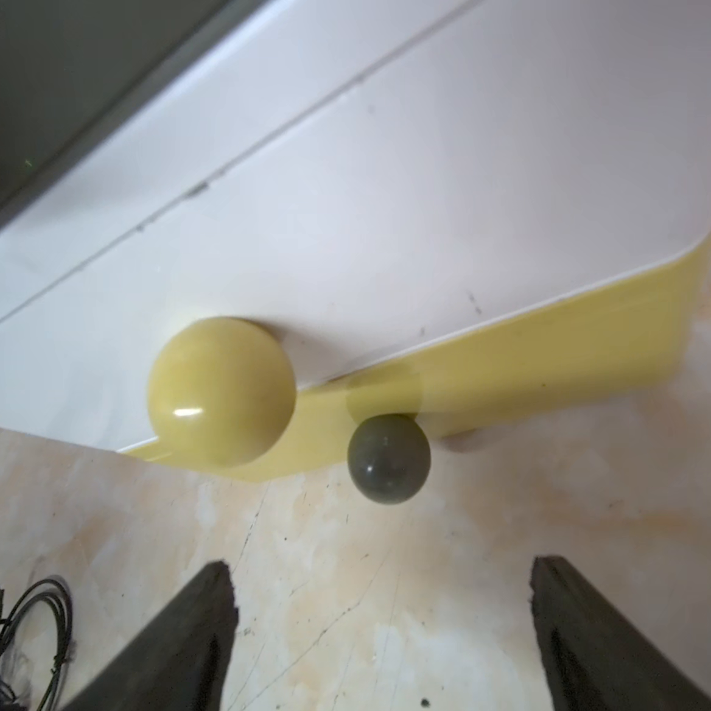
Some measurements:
### A hand sweeping in sideways from the left side of the frame would come level with which one first, the yellow knob @ [223, 374] or the round grey knob @ [389, 458]?
the yellow knob

### Which image half, right or left, should the arm drop a lid in so it shares a side with the yellow knob @ [223, 374]?
left

